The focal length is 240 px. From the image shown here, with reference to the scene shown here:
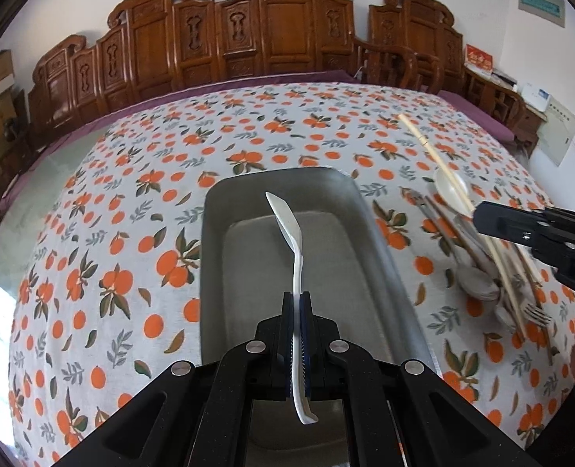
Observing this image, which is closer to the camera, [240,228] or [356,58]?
[240,228]

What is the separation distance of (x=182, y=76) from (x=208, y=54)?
170 mm

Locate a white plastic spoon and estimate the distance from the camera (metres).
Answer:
[288, 224], 0.145 metres

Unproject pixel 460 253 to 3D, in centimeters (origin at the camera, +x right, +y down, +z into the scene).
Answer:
(18.3, 2.0, 20.6)

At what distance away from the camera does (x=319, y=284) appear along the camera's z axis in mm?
190

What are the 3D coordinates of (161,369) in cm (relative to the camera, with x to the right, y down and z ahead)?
(-9.8, 10.3, 14.6)

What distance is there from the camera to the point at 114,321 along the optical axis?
168mm

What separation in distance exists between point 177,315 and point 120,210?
0.18m

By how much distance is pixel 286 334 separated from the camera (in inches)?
3.45

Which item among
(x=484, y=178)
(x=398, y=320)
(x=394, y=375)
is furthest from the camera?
(x=484, y=178)

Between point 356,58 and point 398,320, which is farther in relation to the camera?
point 356,58

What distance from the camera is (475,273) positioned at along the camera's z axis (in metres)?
0.19

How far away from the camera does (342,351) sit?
7.5 cm

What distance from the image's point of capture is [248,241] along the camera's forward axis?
0.719ft

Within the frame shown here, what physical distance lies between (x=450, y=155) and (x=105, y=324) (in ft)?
1.75

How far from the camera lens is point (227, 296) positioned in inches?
7.27

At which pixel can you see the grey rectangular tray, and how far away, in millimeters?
[376, 255], 169 millimeters

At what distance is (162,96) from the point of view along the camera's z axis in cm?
92.9

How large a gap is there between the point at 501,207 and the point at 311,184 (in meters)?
0.16
